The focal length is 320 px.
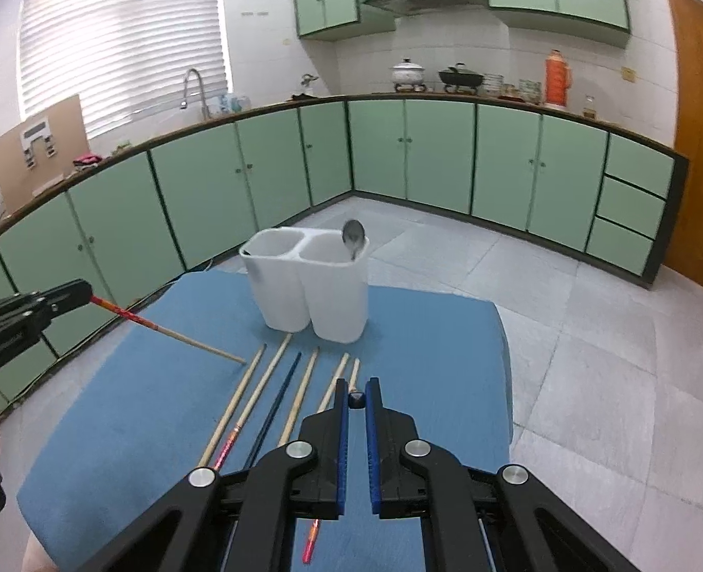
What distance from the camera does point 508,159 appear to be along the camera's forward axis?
1452mm

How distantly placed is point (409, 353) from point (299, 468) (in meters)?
0.321

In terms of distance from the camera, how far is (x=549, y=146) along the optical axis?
1255mm

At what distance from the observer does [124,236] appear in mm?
1188

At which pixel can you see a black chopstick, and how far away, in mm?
(273,411), 315 mm

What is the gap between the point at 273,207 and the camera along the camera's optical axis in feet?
5.967

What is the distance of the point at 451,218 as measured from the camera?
1.908 m

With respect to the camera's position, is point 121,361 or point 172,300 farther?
point 172,300

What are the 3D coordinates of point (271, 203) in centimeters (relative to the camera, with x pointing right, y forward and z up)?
(-47.3, 178.8, 49.3)

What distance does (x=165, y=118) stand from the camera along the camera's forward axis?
1521 millimetres

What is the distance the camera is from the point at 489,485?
6.0 centimetres

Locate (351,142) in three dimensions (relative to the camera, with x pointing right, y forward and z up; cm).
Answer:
(-0.3, 210.6, 103.0)

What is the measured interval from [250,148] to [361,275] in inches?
59.63

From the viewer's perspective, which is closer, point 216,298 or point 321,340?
point 321,340

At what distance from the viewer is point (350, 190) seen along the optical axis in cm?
234.0

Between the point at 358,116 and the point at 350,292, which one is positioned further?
the point at 358,116

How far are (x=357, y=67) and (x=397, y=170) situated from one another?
1199 millimetres

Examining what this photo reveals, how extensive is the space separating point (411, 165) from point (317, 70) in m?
1.296
